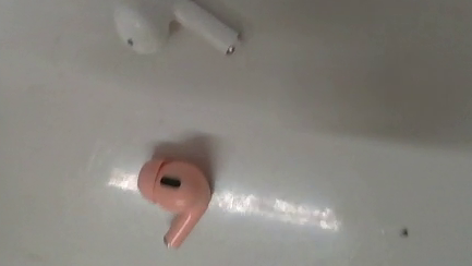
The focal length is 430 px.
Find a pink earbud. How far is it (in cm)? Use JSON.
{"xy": [174, 185], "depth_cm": 12.2}
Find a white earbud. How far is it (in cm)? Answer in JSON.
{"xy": [145, 16], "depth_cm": 10.7}
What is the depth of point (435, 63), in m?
0.103
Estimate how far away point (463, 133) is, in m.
0.108
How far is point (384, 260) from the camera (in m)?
0.128
